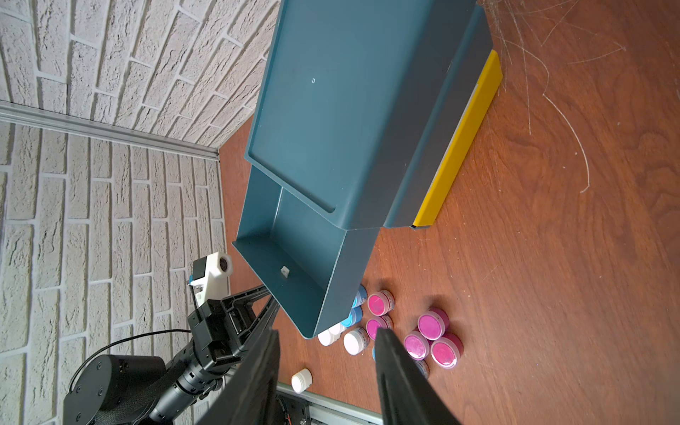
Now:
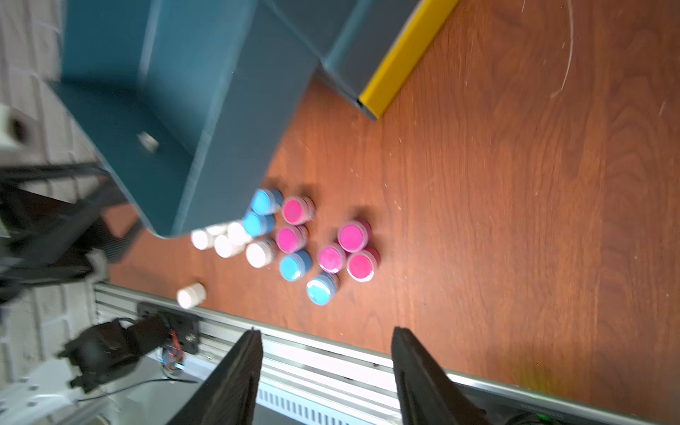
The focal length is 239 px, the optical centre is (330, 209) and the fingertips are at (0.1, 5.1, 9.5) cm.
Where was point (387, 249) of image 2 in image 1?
[467, 335]
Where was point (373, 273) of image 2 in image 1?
[456, 359]
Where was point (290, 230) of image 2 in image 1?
[376, 321]
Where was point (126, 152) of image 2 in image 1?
[275, 280]
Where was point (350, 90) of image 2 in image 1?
[405, 224]
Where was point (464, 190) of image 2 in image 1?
[525, 277]
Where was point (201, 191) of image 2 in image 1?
[325, 308]
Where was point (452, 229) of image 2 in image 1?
[525, 314]
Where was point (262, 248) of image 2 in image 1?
[355, 336]
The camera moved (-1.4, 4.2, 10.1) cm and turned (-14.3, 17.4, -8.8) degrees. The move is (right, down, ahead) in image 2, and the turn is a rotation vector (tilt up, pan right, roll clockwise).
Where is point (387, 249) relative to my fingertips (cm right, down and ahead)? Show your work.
In image 1: (467, 335)
Lens distortion: small, but non-square pixels can throw off triangulation
Depth by eye ~ 29.4 cm
Right of the camera ~ 7.0 cm
Down from the camera ~ 4.6 cm
From the fingertips = (right, down, depth) - fingertips = (7.0, 4.6, 29.4) - (0.1, 5.1, 9.5) = (6.9, -0.5, 19.9) cm
Would the fingertips close on that exact spot? no
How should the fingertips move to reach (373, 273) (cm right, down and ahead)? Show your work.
In image 1: (456, 359)
Lens distortion: small, but non-square pixels can throw off triangulation
Depth by eye ~ 27.3 cm
Right of the camera ~ 4.9 cm
Down from the camera ~ 6.8 cm
From the fingertips = (right, down, depth) - fingertips = (4.9, 6.8, 27.3) - (0.1, 5.1, 9.5) = (4.8, 1.7, 17.8) cm
Would the fingertips close on that exact spot? no
